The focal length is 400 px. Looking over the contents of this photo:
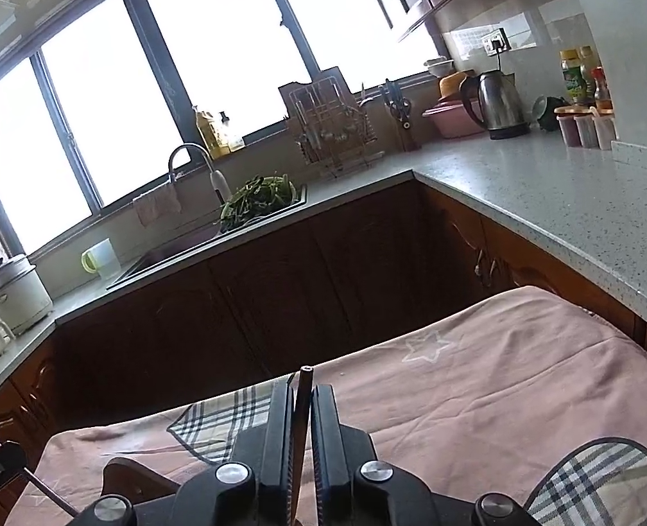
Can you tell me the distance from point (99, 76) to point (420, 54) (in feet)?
5.394

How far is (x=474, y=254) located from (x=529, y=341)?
0.525 meters

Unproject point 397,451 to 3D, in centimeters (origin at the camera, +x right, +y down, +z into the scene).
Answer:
(6.8, 16.5, 31.8)

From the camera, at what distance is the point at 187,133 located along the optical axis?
70.95 inches

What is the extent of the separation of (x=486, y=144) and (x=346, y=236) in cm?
54.9

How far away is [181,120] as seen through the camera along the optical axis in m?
1.783

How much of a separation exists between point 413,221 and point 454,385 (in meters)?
0.892

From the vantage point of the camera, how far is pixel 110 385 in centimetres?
137.5

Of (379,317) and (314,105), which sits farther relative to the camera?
(314,105)

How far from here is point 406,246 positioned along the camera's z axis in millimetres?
1242

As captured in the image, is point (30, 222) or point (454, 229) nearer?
point (454, 229)

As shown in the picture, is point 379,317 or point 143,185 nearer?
point 379,317

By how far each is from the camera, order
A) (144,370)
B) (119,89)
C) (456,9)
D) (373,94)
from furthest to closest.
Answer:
(119,89) > (373,94) > (144,370) > (456,9)

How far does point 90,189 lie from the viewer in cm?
185.7

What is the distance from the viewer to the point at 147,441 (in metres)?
0.453

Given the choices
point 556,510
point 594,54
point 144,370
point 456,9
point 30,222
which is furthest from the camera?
point 30,222

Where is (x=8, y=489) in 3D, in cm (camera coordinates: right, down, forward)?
(-94.8, 66.8, 75.9)

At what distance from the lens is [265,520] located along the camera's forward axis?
0.214ft

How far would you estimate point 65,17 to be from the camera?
150.8cm

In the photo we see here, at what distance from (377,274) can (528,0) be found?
1.052 meters

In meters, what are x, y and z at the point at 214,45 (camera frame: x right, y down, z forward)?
(-0.515, -1.086, 1.696)

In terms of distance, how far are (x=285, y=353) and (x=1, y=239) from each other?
1930 mm

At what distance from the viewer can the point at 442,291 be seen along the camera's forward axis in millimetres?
1275
